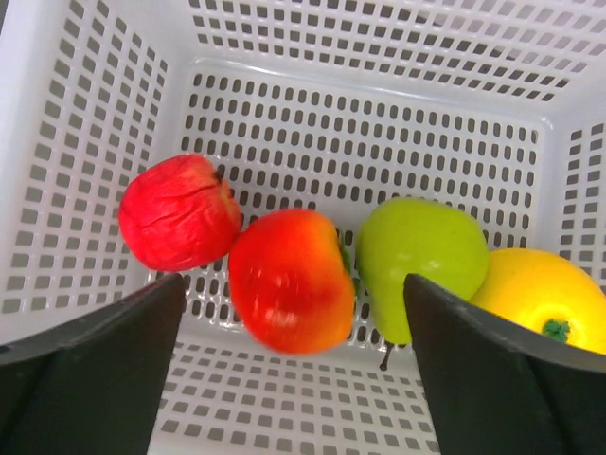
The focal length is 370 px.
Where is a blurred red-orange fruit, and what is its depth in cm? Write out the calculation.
Position in the image: (288, 280)
Edge pixels: (266, 214), (312, 352)
Size in pixels = sqrt((312 - 266)^2 + (352 - 214)^2) = 145 px
Physical size: about 7.7 cm
Distance = focal length * physical size / size in pixels = 370 * 7.7 / 145 = 19.6 cm
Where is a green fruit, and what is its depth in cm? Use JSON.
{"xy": [418, 246], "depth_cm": 19.1}
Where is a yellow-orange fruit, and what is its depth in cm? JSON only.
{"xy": [540, 294], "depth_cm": 18.6}
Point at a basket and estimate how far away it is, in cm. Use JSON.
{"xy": [378, 114], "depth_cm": 26.5}
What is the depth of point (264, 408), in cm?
18.8
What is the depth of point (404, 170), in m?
0.262
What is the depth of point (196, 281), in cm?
25.3
